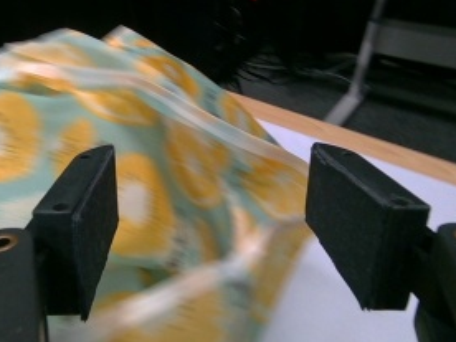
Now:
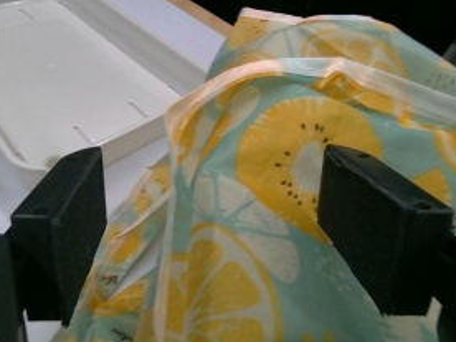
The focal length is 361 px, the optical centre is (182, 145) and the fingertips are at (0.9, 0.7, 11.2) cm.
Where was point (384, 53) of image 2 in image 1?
[72, 53]
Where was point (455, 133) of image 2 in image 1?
[101, 92]
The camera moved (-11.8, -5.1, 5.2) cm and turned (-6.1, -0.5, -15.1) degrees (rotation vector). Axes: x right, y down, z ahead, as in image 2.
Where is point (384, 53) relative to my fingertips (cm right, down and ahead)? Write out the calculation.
Same point in image 1: (72, 53)
Lens distortion: small
With the camera's turn undone = (72, 53) rotated by (6.1, 0.5, 15.1) degrees = (105, -15)
Shift in x = 105 - 384 = -279 px
Pixels from centre = 105 - 182 = -77 px
Depth = (focal length * move right - pixels from centre * move ahead) / shift = (361 * (-11.8) - (-77) * 5.2) / (-279) = (-4259.8 - (-400.4)) / (-279) = -3859.4 / (-279) = 13.8 cm
Right of the camera = (x - centre x) * depth / focal length = (384 - 182) * 13.8 / 361 = 7.7 cm
Down from the camera = (y - centre y) * depth / focal length = (53 - 145) * 13.8 / 361 = -3.5 cm
Offset = (right, down, depth) - fingertips = (7.7, -3.5, 13.8) - (0.9, 0.7, 11.2) = (6.8, -4.2, 2.6) cm
If I closed now, would that point be between the fingertips? no
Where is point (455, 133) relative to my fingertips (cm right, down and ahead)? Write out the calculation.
Same point in image 1: (101, 92)
Lens distortion: small
With the camera's turn undone = (101, 92) rotated by (6.1, 0.5, 15.1) degrees = (124, 33)
Shift in x = 124 - 455 = -331 px
Pixels from centre = 124 - 182 = -58 px
Depth = (focal length * move right - pixels from centre * move ahead) / shift = (361 * (-11.8) - (-58) * 5.2) / (-331) = (-4259.8 - (-301.6)) / (-331) = -3958.2 / (-331) = 12.0 cm
Right of the camera = (x - centre x) * depth / focal length = (455 - 182) * 12.0 / 361 = 9.1 cm
Down from the camera = (y - centre y) * depth / focal length = (133 - 145) * 12.0 / 361 = -0.4 cm
Offset = (right, down, depth) - fingertips = (9.1, -0.4, 12.0) - (0.9, 0.7, 11.2) = (8.2, -1.1, 0.8) cm
If I closed now, would that point be between the fingertips? no
